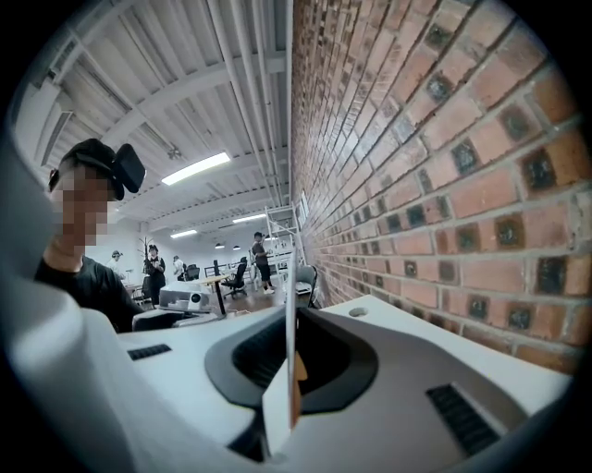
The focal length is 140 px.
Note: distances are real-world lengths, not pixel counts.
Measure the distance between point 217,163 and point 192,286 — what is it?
1.987m

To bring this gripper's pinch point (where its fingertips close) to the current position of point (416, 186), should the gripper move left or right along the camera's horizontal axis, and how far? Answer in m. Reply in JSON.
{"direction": "right", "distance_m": 0.258}

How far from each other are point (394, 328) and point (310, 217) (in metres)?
1.295

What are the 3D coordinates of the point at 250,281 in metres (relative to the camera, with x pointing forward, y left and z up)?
(4.103, 1.396, -1.415)

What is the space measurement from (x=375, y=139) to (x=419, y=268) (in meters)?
0.344

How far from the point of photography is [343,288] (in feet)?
2.684

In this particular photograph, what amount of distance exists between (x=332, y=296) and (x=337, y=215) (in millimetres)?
753

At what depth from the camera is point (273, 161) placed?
7.201ft

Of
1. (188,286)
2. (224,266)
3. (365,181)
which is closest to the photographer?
(188,286)

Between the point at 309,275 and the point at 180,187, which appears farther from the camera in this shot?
the point at 180,187

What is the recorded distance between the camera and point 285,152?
2336 mm

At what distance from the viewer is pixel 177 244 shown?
390.4cm

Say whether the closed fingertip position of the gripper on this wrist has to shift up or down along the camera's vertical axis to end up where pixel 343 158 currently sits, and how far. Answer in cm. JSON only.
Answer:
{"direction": "up", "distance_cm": 36.3}

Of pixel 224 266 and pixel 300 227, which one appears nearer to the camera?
pixel 300 227

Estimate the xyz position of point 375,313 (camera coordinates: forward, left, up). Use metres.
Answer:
(0.317, -0.214, -0.210)

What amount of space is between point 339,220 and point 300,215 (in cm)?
158.8

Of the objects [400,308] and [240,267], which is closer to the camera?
[400,308]

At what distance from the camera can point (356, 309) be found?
367 millimetres

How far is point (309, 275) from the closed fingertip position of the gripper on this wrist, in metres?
1.273

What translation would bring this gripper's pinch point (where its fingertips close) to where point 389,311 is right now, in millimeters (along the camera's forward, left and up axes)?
(194, -256, -148)

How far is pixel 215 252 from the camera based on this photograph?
4097 millimetres

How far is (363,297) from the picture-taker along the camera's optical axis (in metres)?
0.432

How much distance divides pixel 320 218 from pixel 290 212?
6.902 feet

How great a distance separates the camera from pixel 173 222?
356.2 cm

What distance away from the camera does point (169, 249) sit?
3.761 metres

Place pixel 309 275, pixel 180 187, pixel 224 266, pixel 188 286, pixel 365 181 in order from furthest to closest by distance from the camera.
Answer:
pixel 224 266, pixel 180 187, pixel 309 275, pixel 365 181, pixel 188 286

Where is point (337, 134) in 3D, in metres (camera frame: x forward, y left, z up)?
(0.488, -0.172, 0.417)
